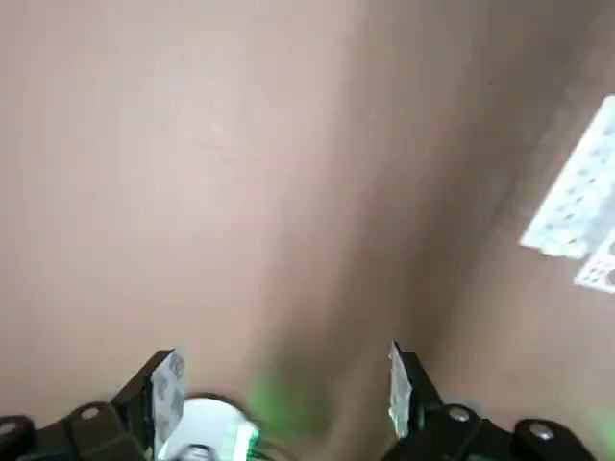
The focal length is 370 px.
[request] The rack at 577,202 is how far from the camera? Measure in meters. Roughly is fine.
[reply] Roughly 0.53 meters
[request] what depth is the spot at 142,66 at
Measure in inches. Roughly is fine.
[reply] Roughly 18 inches
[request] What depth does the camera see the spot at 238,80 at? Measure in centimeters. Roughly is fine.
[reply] Roughly 47 centimeters
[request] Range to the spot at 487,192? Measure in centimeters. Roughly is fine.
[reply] Roughly 53 centimeters
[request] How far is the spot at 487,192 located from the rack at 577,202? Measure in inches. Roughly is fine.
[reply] Roughly 5 inches
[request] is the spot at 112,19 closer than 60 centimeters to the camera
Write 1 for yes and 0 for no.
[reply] 1
